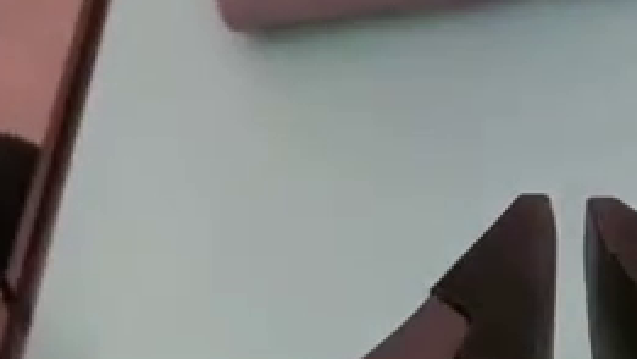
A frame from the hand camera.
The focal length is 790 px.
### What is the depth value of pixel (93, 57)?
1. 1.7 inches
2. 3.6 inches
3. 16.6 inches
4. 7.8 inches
3.

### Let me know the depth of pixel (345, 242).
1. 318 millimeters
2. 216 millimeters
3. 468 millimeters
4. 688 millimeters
1.

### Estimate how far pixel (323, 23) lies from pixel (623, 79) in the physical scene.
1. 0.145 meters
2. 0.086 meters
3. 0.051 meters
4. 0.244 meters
1.

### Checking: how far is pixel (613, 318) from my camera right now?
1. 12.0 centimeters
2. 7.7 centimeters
2.

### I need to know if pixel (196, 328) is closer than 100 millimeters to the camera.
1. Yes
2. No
2.

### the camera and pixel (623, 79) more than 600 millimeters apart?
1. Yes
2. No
2.

